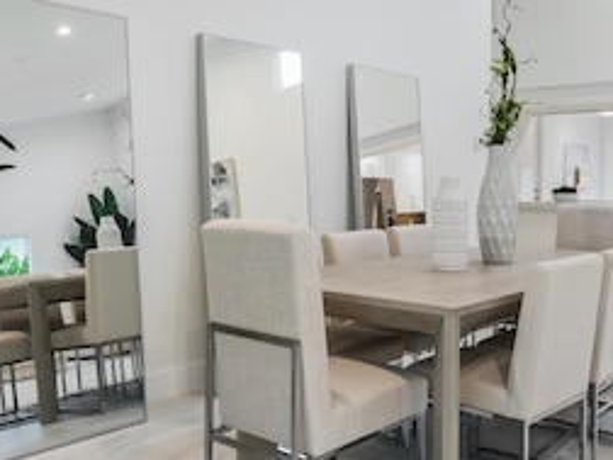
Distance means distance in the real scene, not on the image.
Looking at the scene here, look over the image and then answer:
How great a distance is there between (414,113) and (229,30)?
171cm

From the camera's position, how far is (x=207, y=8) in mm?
4281

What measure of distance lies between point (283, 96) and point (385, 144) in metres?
0.97

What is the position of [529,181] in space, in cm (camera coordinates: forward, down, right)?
(920, -63, 285)

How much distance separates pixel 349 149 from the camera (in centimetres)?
503

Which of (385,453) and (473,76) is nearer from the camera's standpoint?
(385,453)

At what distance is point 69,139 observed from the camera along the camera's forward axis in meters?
3.73

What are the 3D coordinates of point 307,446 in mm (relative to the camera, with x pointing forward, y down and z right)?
(2336, 661, 14)

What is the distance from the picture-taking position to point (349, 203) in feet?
16.6

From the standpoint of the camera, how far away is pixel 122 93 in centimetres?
390

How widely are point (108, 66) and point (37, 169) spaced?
65 centimetres

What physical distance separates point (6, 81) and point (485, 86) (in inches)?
151

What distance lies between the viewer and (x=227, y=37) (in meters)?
4.34

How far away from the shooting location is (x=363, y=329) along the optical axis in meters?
3.60

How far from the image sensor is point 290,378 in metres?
2.35

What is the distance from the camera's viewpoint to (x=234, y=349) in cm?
252

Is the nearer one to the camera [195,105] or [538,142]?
[195,105]

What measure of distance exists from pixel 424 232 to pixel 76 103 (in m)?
1.98

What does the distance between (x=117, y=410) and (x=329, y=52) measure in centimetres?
257

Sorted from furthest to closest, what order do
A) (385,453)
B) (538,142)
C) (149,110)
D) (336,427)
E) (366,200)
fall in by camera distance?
(538,142)
(366,200)
(149,110)
(385,453)
(336,427)

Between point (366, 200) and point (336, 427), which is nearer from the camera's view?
point (336, 427)

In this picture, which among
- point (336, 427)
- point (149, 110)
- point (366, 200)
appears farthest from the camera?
point (366, 200)

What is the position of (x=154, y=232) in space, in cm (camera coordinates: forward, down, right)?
(409, 0, -80)
